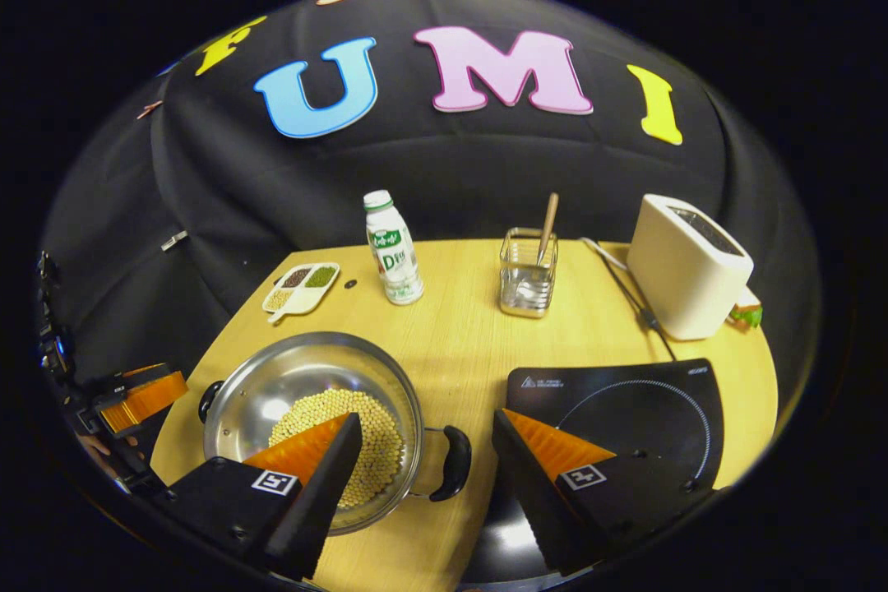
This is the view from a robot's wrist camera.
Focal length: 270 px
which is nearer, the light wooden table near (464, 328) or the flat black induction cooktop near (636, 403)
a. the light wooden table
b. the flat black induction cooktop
b. the flat black induction cooktop
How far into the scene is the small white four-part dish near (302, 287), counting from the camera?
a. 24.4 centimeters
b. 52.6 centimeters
b. 52.6 centimeters
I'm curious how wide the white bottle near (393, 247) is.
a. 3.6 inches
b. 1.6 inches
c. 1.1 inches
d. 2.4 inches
d. 2.4 inches
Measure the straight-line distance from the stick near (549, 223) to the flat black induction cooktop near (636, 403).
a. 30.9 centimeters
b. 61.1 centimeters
a. 30.9 centimeters
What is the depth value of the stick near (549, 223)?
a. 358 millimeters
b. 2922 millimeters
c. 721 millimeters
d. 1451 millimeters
a. 358 millimeters
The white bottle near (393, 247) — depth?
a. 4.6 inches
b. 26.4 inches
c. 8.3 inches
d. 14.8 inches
d. 14.8 inches
